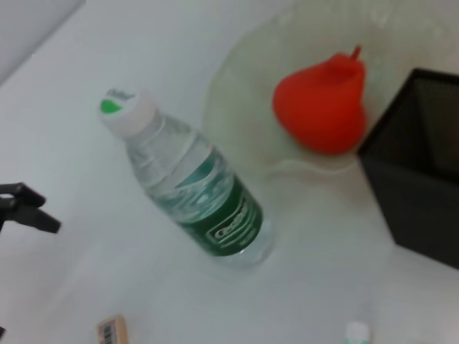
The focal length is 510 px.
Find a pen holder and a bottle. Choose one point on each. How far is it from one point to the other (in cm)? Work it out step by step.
Pen holder: pixel (451, 169), depth ~ 37.1 cm
Bottle: pixel (193, 190), depth ~ 34.2 cm
Gap in the image plane ~ 18.3 cm
Depth gap = 37.1 - 34.2 = 2.9 cm
Total distance = sqrt(gap in the image plane**2 + depth gap**2) = sqrt(18.3**2 + 2.9**2) = 18.5 cm
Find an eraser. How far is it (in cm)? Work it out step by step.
Position in the image: (114, 335)
Edge pixels: (98, 339), (126, 336)
Size in the image = sqrt((126 - 98)**2 + (339 - 336)**2) = 28 px
True size ~ 2.4 cm
Distance from the camera = focal length * true size / size in the image = 510 * 2.4 / 28 = 43.7 cm
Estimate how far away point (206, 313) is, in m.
0.408
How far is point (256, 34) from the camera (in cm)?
50.4
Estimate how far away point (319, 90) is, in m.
0.412
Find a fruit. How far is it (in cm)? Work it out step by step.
Position in the image: (320, 101)
Edge pixels: (311, 66), (349, 150)
Size in the image = sqrt((349 - 311)**2 + (150 - 66)**2) = 92 px
True size ~ 8.0 cm
Distance from the camera = focal length * true size / size in the image = 510 * 8.0 / 92 = 44.3 cm
